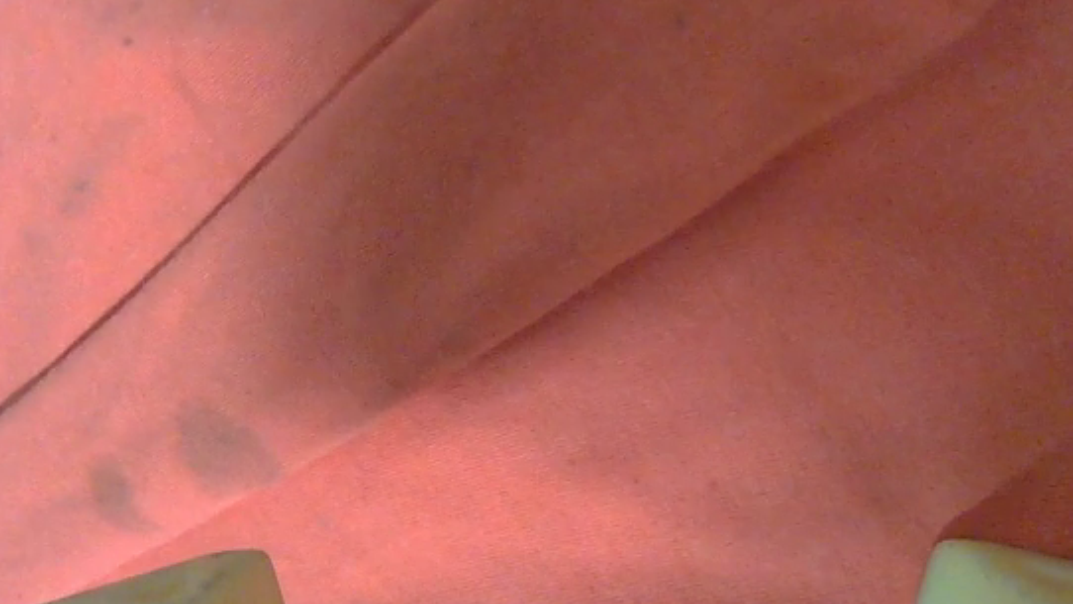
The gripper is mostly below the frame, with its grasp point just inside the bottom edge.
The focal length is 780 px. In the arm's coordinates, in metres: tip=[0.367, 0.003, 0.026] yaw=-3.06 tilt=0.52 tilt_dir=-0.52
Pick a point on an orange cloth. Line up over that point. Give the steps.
Orange cloth: at (596, 230)
Where the gripper would land: (654, 531)
Gap right in the picture ≈ -0.007 m
Gap up in the picture ≈ 0.042 m
Picture right, in the arm's axes = (cos(yaw), sin(yaw)) = (cos(-3.06), sin(-3.06)) = (-0.997, -0.082)
Picture up, in the arm's axes = (-sin(yaw), cos(yaw)) = (0.082, -0.997)
Move = gap right · picture right + gap up · picture up = -0.007 · (-0.997, -0.082) + 0.042 · (0.082, -0.997) = (0.010, -0.041) m
Goal = tip + move = (0.367, 0.003) + (0.010, -0.041) = (0.377, -0.038) m
Length of the move = √(0.010² + (-0.041)²) = 0.042 m
Lined up before moving (within 0.02 m)? 0.042 ≥ 0.02, so no
